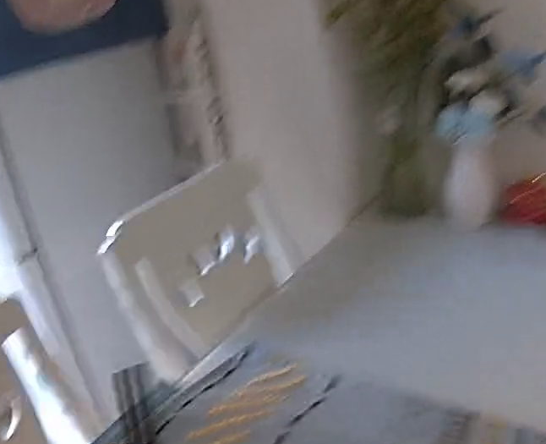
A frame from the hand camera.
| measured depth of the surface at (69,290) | 112.5 cm |
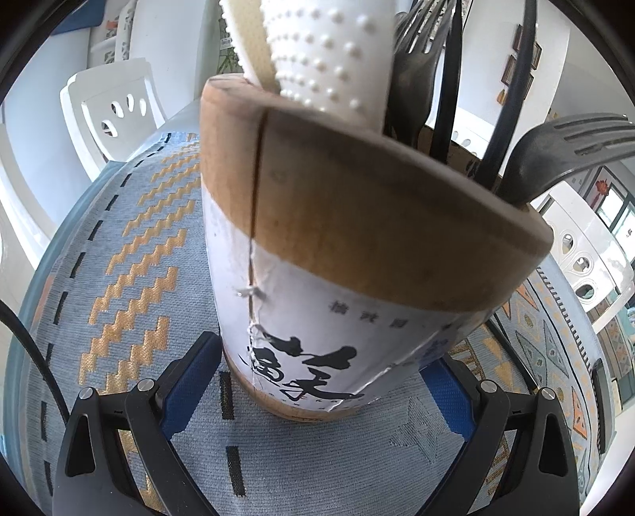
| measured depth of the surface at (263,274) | 12.0 cm |
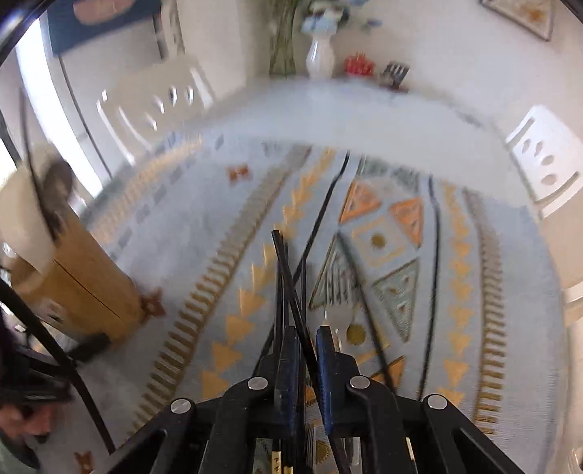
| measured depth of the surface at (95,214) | 31.0 cm |
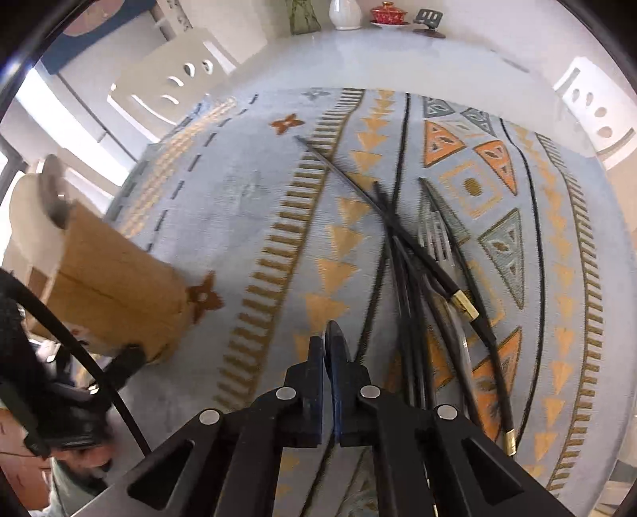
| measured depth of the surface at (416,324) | 13.7 cm |
